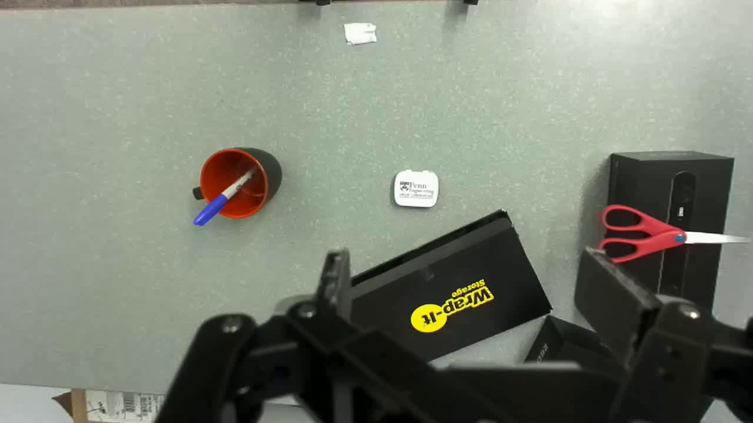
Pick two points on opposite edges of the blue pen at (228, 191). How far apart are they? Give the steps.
Real size ~ 10.4 cm
Edges: (196, 224), (252, 168)
Apparent size = sqrt((252 - 196)**2 + (224 - 168)**2) = 79 px
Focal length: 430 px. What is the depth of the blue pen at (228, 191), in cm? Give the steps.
Distance from the camera = focal length * real size / apparent size = 430 * 10.4 / 79 = 56.6 cm
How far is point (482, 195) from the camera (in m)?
0.59
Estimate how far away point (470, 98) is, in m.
0.57
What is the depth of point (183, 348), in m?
0.70
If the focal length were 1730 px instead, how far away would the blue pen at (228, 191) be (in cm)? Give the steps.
Distance from the camera = focal length * real size / apparent size = 1730 * 10.4 / 79 = 227.7 cm
